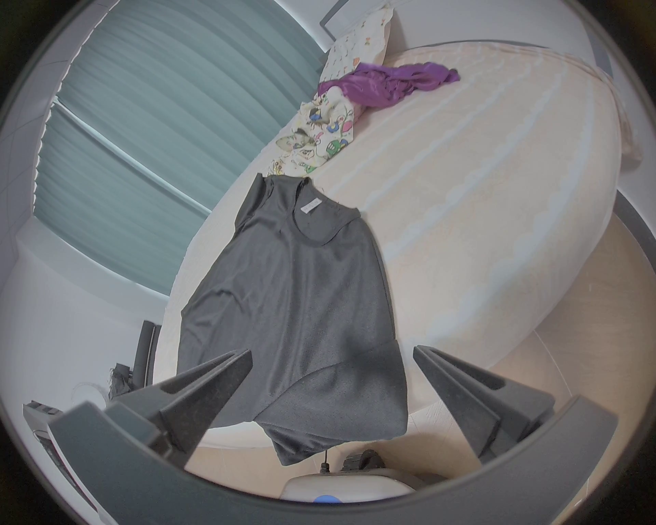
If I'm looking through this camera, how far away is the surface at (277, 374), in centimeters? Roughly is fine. Close to 16 cm.
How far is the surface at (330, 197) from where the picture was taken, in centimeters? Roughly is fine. 26 cm or so.
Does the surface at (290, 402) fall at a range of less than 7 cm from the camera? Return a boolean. False
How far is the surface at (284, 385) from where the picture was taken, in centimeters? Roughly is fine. Approximately 15 cm.
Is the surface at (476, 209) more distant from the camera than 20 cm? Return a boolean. False
